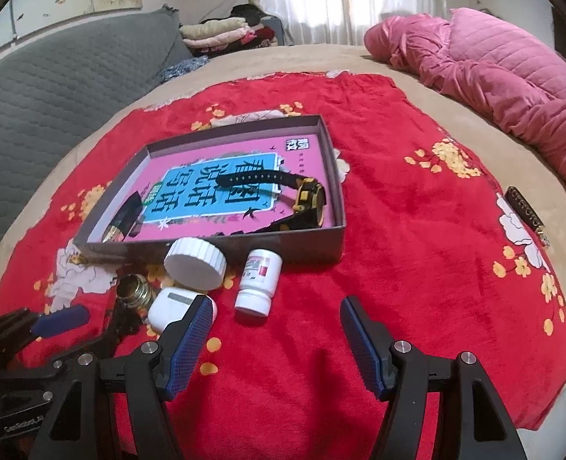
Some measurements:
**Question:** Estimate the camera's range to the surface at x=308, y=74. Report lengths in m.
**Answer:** 0.588 m.

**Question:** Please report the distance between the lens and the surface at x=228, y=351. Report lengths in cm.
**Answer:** 15.2 cm.

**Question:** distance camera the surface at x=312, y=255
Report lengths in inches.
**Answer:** 7.4 in.

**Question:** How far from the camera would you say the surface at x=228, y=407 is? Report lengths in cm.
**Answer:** 12.0 cm.

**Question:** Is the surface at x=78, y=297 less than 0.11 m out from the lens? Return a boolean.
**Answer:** False

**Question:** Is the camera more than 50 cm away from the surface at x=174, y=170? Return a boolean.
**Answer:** False

